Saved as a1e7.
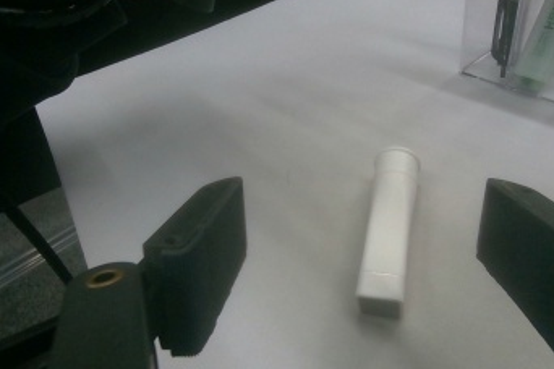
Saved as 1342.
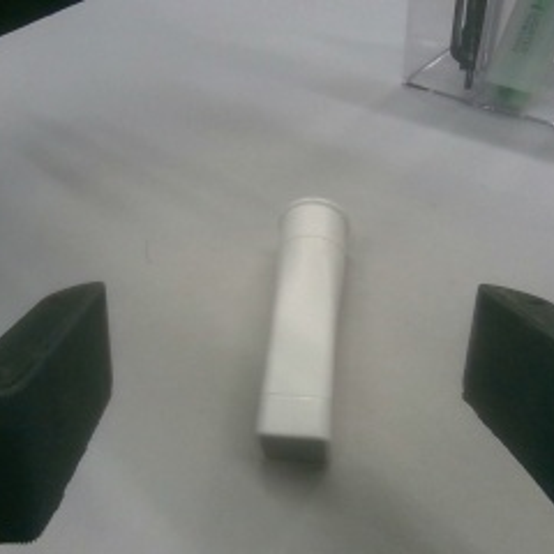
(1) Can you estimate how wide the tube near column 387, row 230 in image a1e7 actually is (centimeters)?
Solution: 1.9
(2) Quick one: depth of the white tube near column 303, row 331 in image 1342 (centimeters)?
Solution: 14.7
